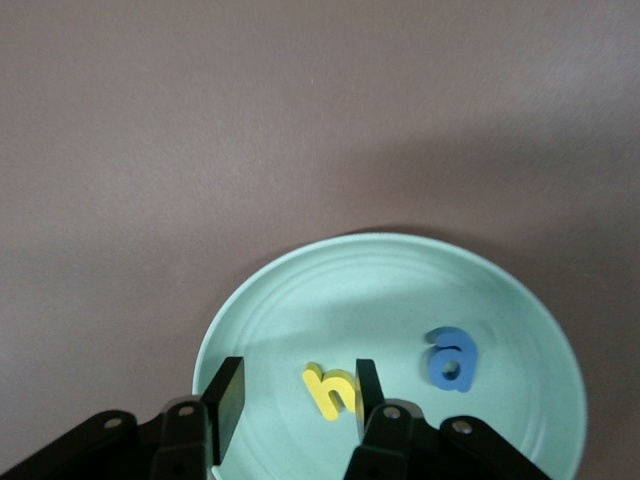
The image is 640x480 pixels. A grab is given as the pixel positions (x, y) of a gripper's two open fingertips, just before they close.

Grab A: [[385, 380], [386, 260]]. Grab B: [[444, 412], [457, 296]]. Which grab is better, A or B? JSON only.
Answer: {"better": "B", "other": "misses"}

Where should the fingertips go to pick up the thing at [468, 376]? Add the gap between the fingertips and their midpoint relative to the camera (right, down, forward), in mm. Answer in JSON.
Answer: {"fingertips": [[406, 352], [494, 361]], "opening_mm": 46, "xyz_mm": [69, 61, 209]}

